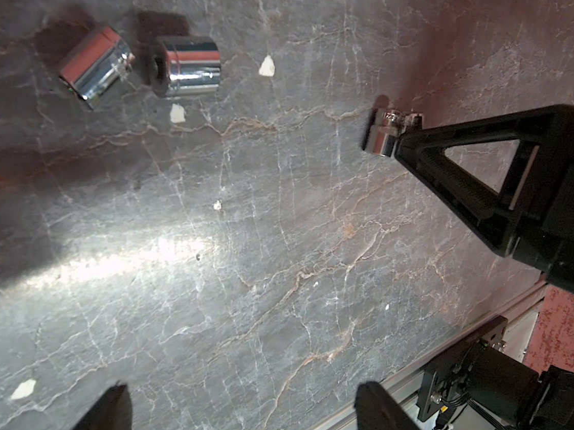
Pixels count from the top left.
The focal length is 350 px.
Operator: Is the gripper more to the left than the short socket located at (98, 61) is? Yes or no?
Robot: no
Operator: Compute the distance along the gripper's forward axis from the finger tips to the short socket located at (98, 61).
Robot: That'd be 5.0 cm.
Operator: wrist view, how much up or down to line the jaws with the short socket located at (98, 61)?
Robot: Jog 7.7 cm up.
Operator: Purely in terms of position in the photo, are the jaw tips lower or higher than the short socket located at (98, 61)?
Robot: In the photo, the jaw tips appear lower than the short socket located at (98, 61).
